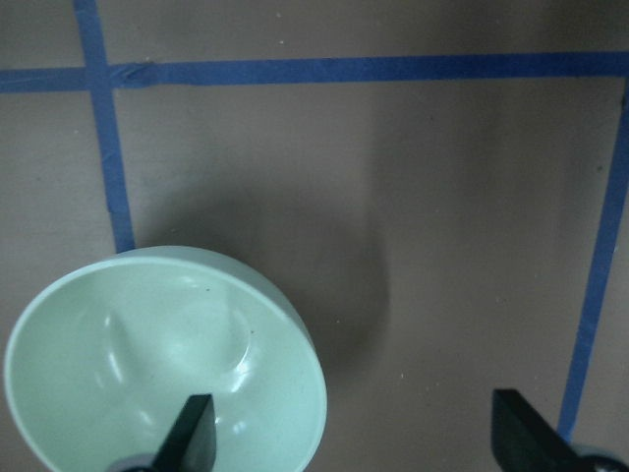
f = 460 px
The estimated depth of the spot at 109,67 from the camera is 19.6 cm.
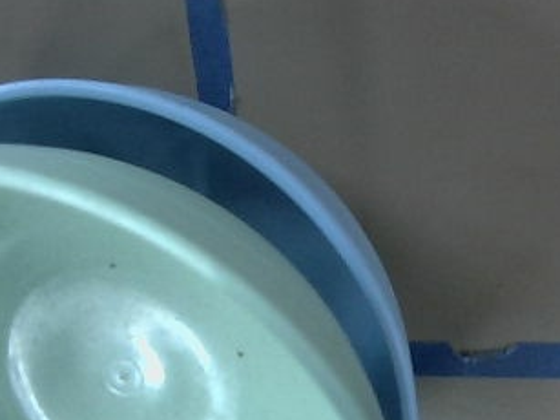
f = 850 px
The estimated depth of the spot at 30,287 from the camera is 18.0 cm.
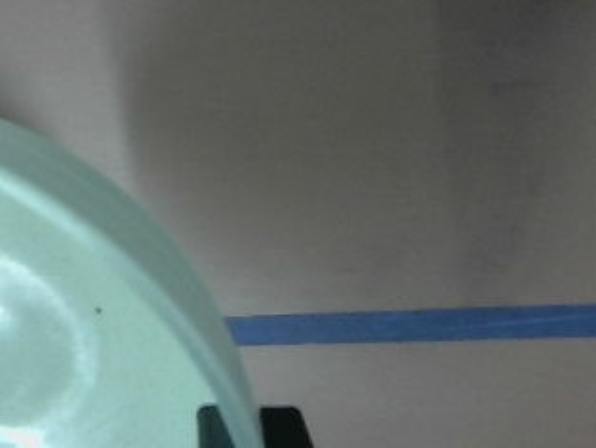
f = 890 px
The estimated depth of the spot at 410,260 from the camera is 26.9 cm.
